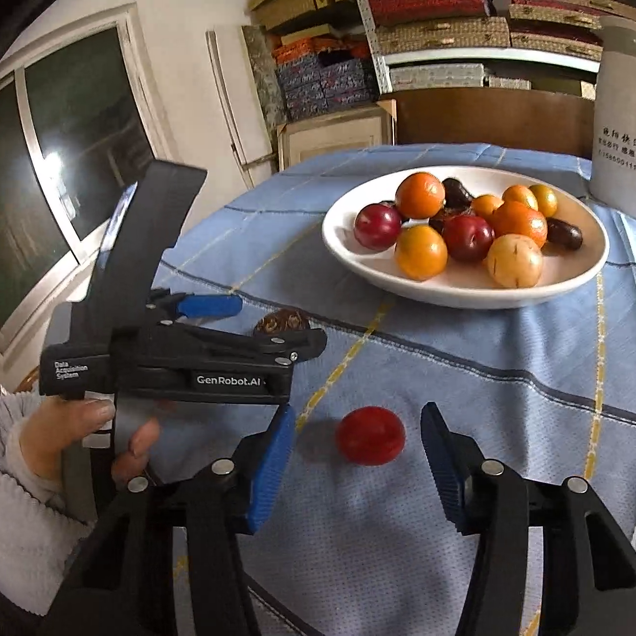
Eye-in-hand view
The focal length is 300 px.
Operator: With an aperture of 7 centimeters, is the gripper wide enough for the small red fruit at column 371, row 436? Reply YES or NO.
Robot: YES.
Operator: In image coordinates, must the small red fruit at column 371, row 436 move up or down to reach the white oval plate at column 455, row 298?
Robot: Up.
